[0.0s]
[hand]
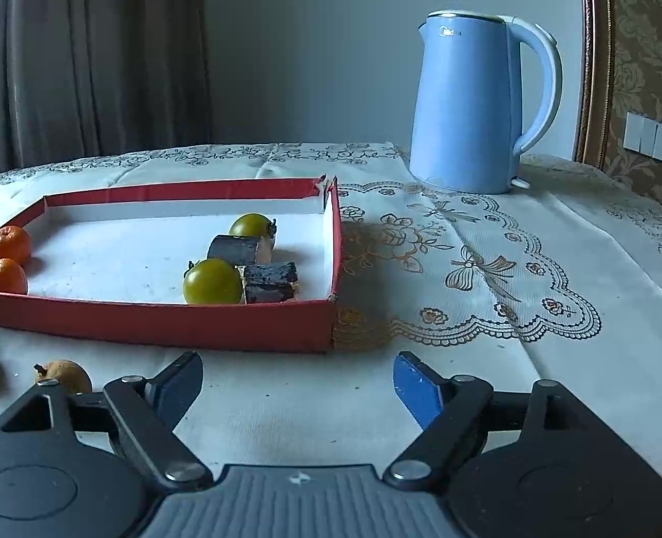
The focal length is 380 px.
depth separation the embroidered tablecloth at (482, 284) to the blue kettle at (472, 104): 6 in.
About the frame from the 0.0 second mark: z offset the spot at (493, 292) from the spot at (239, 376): 3 in.
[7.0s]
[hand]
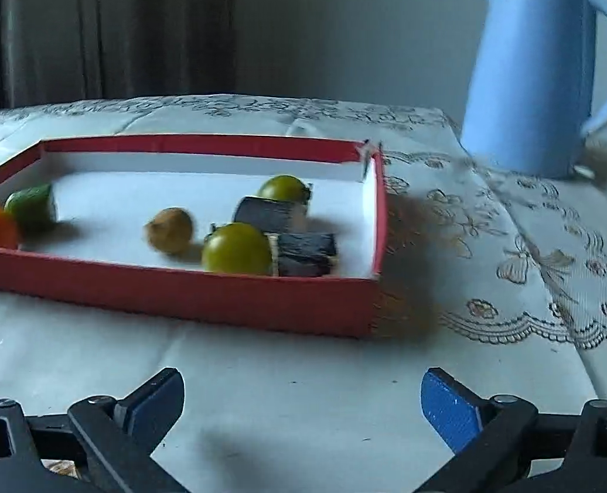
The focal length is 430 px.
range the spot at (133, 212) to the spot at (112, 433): 10 in.
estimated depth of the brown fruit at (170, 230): 10 in.
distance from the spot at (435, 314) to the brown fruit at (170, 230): 6 in.
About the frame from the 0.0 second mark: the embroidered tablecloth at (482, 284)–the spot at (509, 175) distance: 10 in.
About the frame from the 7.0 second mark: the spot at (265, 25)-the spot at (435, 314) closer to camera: The spot at (435, 314).
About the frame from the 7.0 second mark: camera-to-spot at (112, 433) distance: 3 in.
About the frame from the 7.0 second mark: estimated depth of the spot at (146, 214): 12 in.
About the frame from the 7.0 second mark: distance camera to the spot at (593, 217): 14 in.
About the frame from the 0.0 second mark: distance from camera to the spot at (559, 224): 15 in.
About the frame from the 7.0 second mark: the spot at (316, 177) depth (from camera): 14 in.
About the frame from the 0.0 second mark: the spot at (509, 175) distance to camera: 18 in.
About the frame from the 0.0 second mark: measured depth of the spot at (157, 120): 45 in.
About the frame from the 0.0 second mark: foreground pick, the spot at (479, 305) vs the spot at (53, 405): The spot at (53, 405).
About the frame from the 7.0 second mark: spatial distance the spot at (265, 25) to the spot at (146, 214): 45 in.
